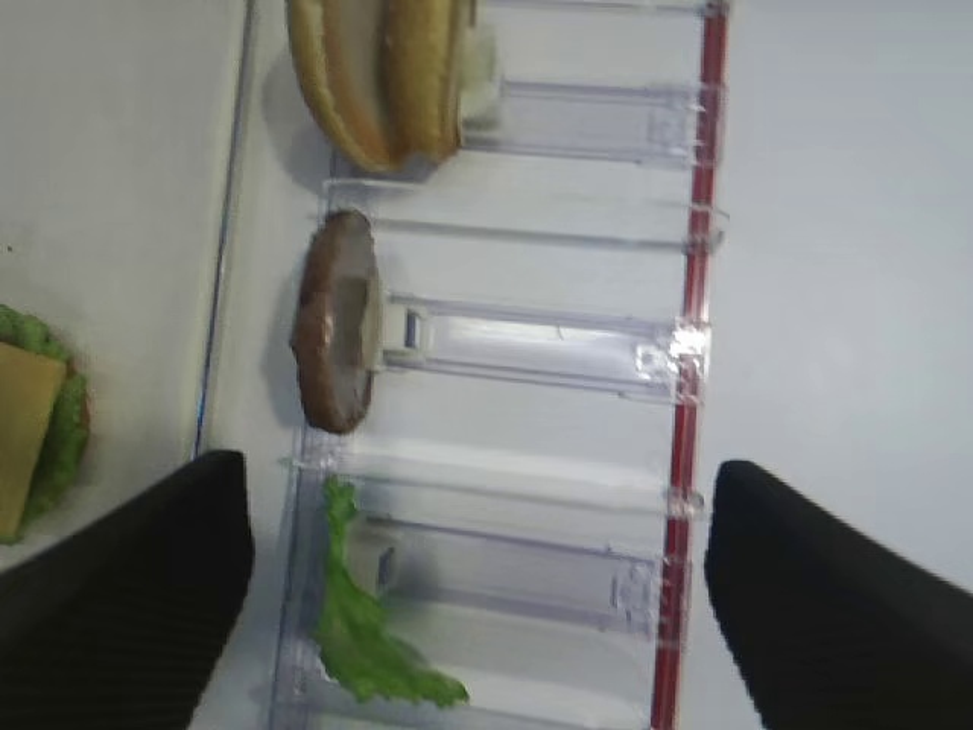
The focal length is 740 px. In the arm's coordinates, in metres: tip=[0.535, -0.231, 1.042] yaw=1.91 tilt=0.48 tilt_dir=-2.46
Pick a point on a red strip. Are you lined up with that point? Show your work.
Red strip: pixel (677, 577)
Spot straight below the gripper: (571, 430)
Offset right in the image ~ 0.048 m
Offset up in the image ~ -0.067 m
Image right, in the arm's axes = (cos(yaw), sin(yaw)) = (cos(1.91), sin(1.91)) = (-0.333, 0.943)
Image up, in the arm's axes = (-sin(yaw), cos(yaw)) = (-0.943, -0.333)
Move = offset right * image right + offset up * image up = 0.048 * (-0.333, 0.943) + (-0.067) * (-0.943, -0.333) = (0.047, 0.068) m
New position = tip + move = (0.535, -0.231) + (0.047, 0.068) = (0.582, -0.163) m
Length of the move = sqrt(0.047**2 + 0.068**2) = 0.083 m
Lined up (within 0.02 m)? 0.083 >= 0.02, so no
